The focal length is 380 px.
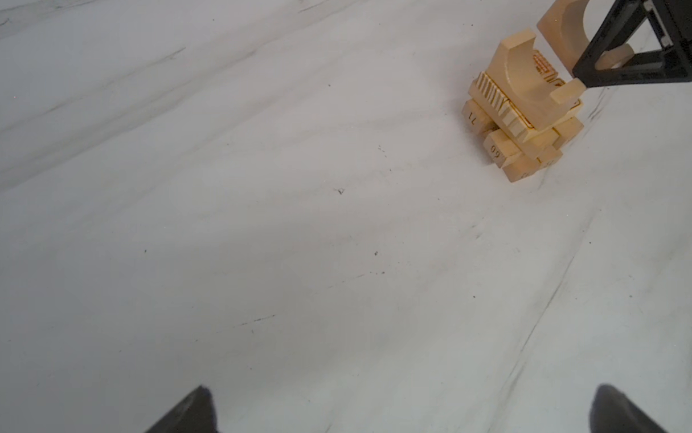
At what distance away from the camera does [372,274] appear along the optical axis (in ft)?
0.884

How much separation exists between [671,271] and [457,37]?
0.274 m

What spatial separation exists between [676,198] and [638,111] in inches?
3.66

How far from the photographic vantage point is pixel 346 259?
0.897ft

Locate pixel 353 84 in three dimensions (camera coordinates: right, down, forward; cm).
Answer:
(0.9, -10.9, 33.6)

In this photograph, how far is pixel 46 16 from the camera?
348mm

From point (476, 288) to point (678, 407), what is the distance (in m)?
0.154

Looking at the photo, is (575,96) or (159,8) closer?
(575,96)

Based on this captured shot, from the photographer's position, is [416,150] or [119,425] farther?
[416,150]

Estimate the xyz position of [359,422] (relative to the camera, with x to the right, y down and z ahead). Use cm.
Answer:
(1.0, 11.2, 23.4)

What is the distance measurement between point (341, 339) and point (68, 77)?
0.279 m

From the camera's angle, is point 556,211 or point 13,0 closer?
point 556,211

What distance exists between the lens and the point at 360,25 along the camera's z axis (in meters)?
0.365

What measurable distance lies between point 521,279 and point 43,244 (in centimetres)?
31.6

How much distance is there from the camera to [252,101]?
12.72 inches

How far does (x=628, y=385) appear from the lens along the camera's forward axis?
0.794 ft

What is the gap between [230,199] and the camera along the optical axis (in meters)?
0.289

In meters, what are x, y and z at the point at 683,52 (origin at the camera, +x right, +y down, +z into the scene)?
(0.178, -0.080, 0.172)

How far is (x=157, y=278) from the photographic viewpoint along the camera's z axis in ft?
0.871

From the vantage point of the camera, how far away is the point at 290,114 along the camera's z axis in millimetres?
320

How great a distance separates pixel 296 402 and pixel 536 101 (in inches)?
9.30

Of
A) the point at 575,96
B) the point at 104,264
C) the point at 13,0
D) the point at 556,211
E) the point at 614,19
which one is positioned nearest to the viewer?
the point at 614,19

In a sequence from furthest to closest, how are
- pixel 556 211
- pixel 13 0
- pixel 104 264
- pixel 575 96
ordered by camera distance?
1. pixel 13 0
2. pixel 556 211
3. pixel 104 264
4. pixel 575 96
